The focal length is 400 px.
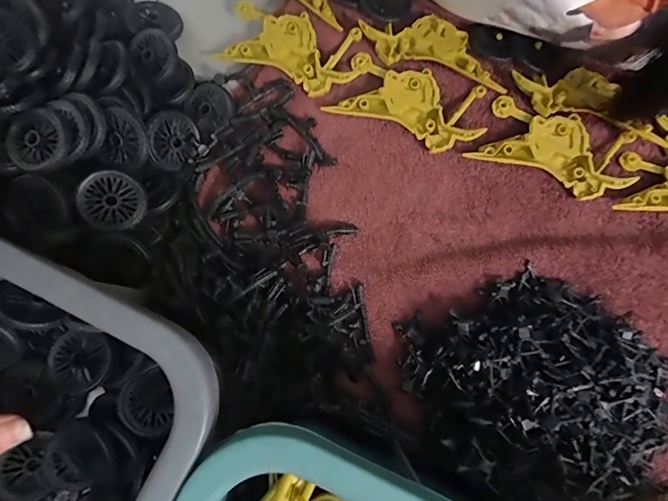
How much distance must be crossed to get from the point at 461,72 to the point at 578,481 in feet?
0.845

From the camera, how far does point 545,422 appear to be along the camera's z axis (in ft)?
0.689

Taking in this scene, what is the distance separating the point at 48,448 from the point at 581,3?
0.372 meters

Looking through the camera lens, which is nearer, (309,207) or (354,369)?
(354,369)

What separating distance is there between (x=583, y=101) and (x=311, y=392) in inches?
10.32

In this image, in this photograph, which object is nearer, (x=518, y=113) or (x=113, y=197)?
(x=113, y=197)

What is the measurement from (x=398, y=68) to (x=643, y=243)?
20.0cm

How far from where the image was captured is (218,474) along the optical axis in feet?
0.497

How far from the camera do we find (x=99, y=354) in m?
0.228

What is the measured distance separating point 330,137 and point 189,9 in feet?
0.487

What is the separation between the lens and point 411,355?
0.249 m

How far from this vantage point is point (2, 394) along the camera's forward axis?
234 millimetres

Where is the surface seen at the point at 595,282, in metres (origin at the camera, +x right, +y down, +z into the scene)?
(0.172, 0.021, 0.260)

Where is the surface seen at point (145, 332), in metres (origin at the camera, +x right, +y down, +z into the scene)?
(-0.077, 0.034, 0.162)

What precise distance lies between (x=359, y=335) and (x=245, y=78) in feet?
0.650

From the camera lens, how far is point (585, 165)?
0.263 m

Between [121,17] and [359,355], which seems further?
[121,17]

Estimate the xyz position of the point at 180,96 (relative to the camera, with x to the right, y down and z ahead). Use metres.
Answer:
(-0.106, -0.106, 0.273)

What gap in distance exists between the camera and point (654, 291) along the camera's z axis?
259 mm

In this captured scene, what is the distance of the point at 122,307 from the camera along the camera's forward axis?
0.164 metres

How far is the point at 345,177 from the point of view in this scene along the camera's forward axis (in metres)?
0.274
